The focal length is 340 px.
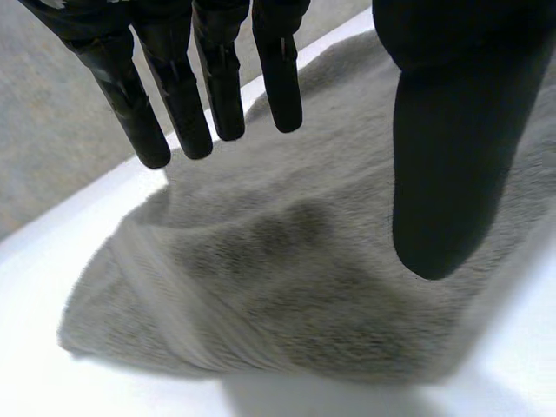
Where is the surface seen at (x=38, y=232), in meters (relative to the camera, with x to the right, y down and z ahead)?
(-0.406, 0.036, 0.571)

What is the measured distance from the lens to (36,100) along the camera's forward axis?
1.965 ft

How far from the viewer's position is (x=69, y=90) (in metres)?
0.62

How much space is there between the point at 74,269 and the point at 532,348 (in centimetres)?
42.1

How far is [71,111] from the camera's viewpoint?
0.63 metres

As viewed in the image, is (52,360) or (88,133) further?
(88,133)

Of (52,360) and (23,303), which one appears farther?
(23,303)

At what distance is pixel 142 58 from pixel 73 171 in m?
0.26

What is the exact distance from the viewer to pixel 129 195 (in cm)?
51.0

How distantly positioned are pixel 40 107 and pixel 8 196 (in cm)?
17.7

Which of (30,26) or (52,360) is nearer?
(52,360)

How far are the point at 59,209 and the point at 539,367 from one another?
71.4cm

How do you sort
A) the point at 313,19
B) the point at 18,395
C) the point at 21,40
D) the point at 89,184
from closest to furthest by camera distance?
1. the point at 18,395
2. the point at 21,40
3. the point at 89,184
4. the point at 313,19

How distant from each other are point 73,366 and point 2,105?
546 mm

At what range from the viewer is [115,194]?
0.55 m

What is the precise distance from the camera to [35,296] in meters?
0.38

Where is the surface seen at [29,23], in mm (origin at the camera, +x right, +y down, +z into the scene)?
(-414, -314, 563)

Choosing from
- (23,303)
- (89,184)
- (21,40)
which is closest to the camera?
(23,303)

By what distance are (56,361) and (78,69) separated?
54.5cm

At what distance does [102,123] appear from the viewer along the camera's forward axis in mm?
658

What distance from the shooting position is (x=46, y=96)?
0.60 metres

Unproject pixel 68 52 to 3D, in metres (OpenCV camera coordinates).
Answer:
(-0.373, -0.281, 0.598)

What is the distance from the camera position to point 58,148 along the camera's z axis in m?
0.64
